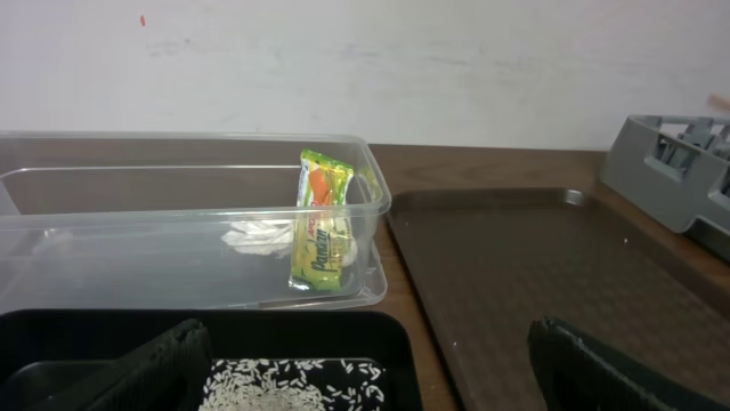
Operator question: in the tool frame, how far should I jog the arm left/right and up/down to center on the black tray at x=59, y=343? left by 20.2 cm / down by 11.4 cm
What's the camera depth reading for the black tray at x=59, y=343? 24.1 cm
